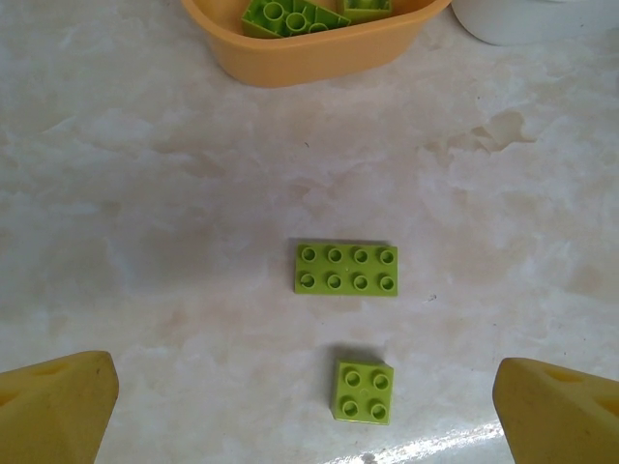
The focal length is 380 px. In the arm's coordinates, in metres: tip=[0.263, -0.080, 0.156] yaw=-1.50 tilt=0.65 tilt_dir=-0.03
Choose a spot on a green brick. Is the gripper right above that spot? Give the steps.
Green brick: pixel (330, 268)
Where the gripper would land: (286, 334)
Gap right in the picture ≈ 0.025 m
Gap up in the picture ≈ 0.040 m
Picture right, in the arm's axes = (cos(yaw), sin(yaw)) = (cos(-1.50), sin(-1.50)) = (0.071, -0.997)
Picture up, in the arm's axes = (-sin(yaw), cos(yaw)) = (0.997, 0.071)
Move = gap right × picture right + gap up × picture up = 0.025 × (0.071, -0.997) + 0.040 × (0.997, 0.071) = (0.042, -0.022) m
Goal = tip + move = (0.263, -0.080) + (0.042, -0.022) = (0.305, -0.102) m
Distance to move = √(0.042² + (-0.022)²) = 0.047 m
Lined up (within 0.02 m)? 0.047 ≥ 0.02, so no
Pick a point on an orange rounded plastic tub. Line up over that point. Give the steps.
Orange rounded plastic tub: pixel (321, 55)
Where the gripper would land: (286, 334)
Gap right in the picture ≈ 0.015 m
Gap up in the picture ≈ 0.157 m
Picture right, in the arm's axes = (cos(yaw), sin(yaw)) = (cos(-1.50), sin(-1.50)) = (0.071, -0.997)
Picture up, in the arm's axes = (-sin(yaw), cos(yaw)) = (0.997, 0.071)
Move = gap right × picture right + gap up × picture up = 0.015 × (0.071, -0.997) + 0.157 × (0.997, 0.071) = (0.158, -0.004) m
Goal = tip + move = (0.263, -0.080) + (0.158, -0.004) = (0.421, -0.084) m
Distance to move = √(0.158² + (-0.004)²) = 0.158 m
Lined up before the move (within 0.02 m)? 0.158 ≥ 0.02, so no
